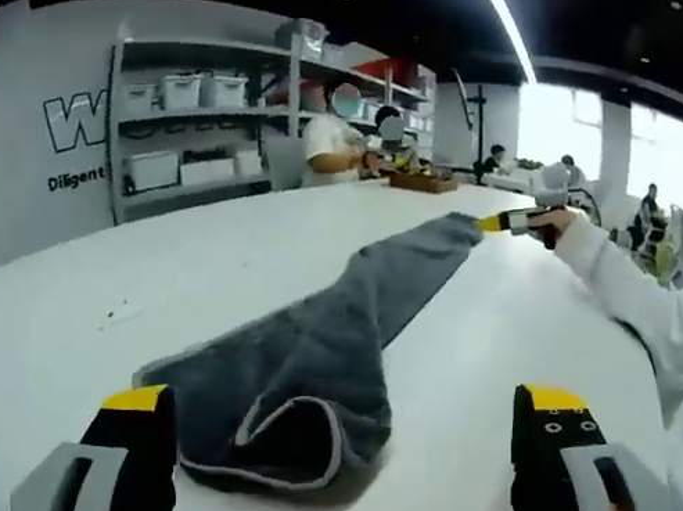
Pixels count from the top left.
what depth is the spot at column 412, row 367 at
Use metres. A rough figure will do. Maybe 0.24 metres.
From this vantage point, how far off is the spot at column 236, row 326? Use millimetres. Estimated at 296 millimetres.
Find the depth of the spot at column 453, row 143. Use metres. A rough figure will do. The spot at column 453, row 143 sits about 5.22 metres away.
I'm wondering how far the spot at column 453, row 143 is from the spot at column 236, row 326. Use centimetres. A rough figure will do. My estimate is 591 centimetres.
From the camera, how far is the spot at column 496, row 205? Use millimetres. Around 1062 millimetres.
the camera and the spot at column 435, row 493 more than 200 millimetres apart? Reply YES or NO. NO
